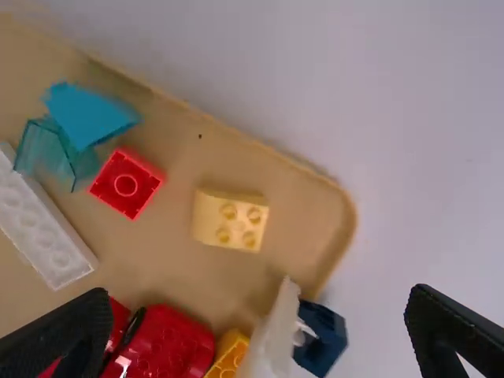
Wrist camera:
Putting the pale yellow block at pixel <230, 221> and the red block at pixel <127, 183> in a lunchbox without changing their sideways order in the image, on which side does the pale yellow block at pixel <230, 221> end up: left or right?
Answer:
right
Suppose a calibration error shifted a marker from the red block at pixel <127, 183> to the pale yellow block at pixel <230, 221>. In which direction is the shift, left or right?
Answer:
right
